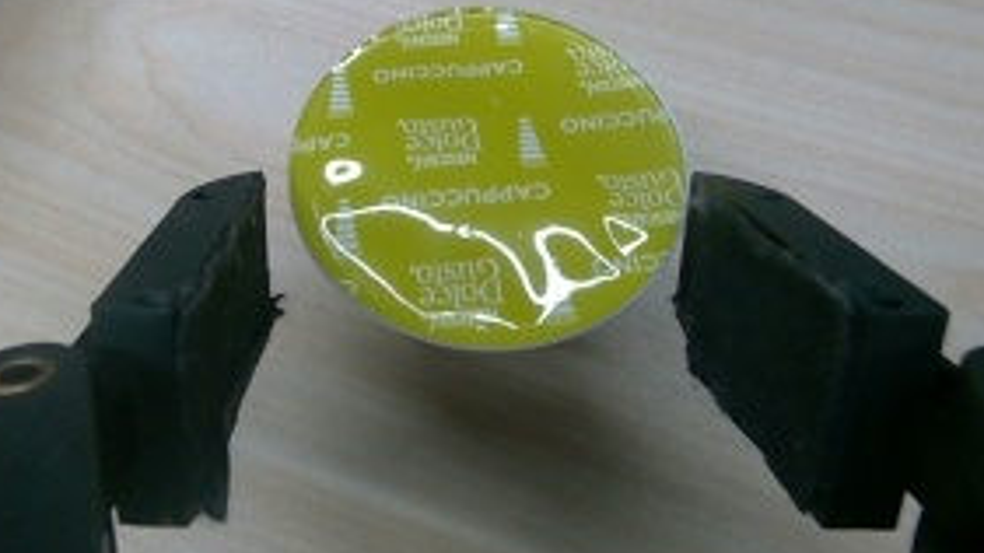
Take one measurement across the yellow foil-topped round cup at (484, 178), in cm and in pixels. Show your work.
Actual size ≈ 4.4 cm
Opposite edges: (292, 178), (684, 178)
Size in the image = 684 − 292 = 392 px
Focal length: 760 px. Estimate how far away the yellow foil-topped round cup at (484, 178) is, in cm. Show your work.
Depth = focal length × actual size ÷ size in the image = 760 × 4.4 ÷ 392 = 8.5 cm
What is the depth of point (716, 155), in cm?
13.8
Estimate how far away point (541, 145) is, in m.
0.087
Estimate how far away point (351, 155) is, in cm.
8.7
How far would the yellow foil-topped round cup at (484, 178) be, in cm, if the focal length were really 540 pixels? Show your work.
Depth = focal length × actual size ÷ size in the image = 540 × 4.4 ÷ 392 = 6.1 cm
